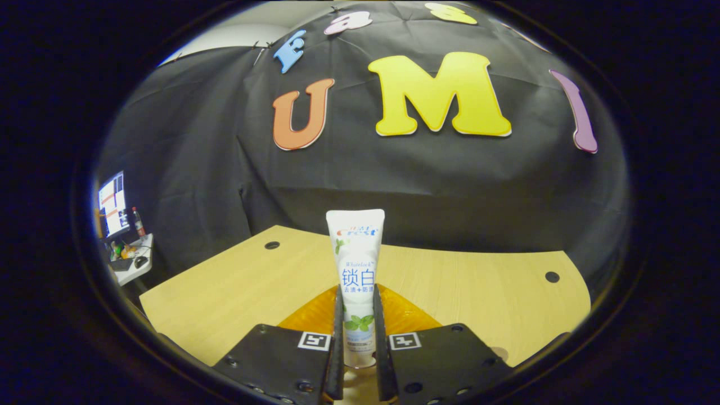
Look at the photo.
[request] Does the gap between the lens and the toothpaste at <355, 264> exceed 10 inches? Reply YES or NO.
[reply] NO.
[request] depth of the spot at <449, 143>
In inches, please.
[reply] ~17.6 inches.
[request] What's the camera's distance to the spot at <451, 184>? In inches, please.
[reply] ~19.4 inches.
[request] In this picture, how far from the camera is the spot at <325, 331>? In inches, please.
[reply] ~3.2 inches.
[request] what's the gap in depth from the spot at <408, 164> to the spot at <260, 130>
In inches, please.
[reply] ~6.9 inches.
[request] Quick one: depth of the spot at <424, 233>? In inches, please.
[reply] ~23.8 inches.
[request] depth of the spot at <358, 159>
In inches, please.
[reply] ~23.2 inches.
